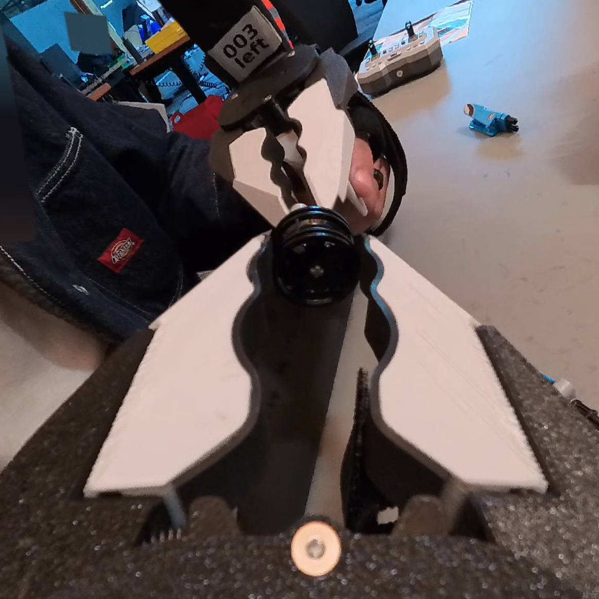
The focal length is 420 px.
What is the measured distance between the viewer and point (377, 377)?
0.081 m

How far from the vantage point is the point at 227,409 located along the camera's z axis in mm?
76

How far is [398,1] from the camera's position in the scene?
0.768 m

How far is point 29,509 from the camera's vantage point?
2.49 inches

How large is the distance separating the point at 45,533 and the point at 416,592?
0.162 ft

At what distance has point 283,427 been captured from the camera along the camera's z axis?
234 mm

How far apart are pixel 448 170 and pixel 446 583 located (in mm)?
344

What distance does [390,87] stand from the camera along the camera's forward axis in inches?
20.16

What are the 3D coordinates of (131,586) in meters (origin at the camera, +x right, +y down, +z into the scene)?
(-0.019, 0.033, 0.051)

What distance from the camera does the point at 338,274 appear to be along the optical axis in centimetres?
14.1

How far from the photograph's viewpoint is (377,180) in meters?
0.278

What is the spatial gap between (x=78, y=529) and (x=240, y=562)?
0.081ft

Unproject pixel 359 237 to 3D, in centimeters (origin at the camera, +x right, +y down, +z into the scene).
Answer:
(2.1, -2.1, 13.8)

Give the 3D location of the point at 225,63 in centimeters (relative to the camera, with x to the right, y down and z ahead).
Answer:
(-4.5, -14.6, 25.4)

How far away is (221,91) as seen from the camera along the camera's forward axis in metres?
3.761
